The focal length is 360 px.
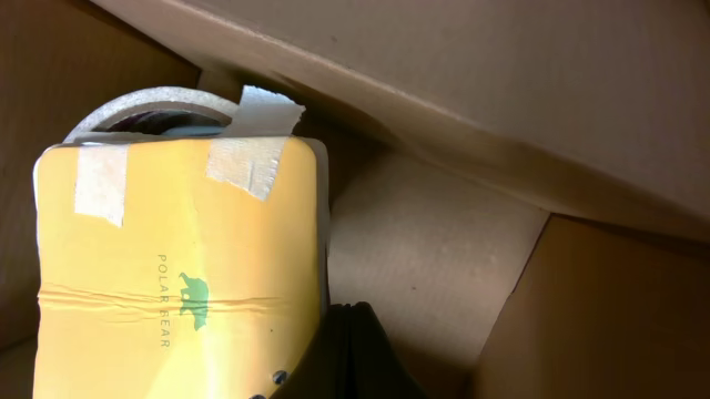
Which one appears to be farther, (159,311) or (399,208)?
(399,208)

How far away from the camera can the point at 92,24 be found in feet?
0.37

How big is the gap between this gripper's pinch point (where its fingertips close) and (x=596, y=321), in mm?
80

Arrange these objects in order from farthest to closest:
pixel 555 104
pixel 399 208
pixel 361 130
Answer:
pixel 399 208 → pixel 361 130 → pixel 555 104

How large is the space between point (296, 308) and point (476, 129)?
2.23 inches

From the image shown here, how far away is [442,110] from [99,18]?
114 millimetres

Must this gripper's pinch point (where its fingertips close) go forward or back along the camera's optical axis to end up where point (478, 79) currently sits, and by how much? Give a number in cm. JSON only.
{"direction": "back", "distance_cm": 2.1}

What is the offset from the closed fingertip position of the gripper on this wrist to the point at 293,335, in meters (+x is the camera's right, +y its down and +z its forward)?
(-0.014, -0.002, -0.010)

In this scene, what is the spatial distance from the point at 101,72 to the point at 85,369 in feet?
0.30

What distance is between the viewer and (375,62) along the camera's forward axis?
0.07m

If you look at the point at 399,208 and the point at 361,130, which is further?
the point at 399,208

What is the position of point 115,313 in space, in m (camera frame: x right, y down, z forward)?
(-0.059, 0.029, 0.089)

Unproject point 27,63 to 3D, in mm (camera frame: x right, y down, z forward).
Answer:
(-88, -37, 97)

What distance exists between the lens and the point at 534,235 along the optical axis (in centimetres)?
16.6

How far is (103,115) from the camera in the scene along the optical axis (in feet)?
0.34

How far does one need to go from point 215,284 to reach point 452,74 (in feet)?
0.23

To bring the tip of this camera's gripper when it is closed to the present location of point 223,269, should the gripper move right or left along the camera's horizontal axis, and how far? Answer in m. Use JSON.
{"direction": "left", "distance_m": 0.030}

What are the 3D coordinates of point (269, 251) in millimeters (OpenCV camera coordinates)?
(-19, 12, 84)

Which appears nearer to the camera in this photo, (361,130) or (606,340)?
(606,340)

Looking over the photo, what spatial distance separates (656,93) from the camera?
0.08 metres

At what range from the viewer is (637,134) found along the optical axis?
72 millimetres

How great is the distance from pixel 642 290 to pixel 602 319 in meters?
0.02

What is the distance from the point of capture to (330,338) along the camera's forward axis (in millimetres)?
75

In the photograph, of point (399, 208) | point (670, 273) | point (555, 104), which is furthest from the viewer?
point (399, 208)

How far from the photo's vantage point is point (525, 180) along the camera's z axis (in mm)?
110

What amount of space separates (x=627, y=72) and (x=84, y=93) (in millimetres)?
153

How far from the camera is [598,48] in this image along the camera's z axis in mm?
81
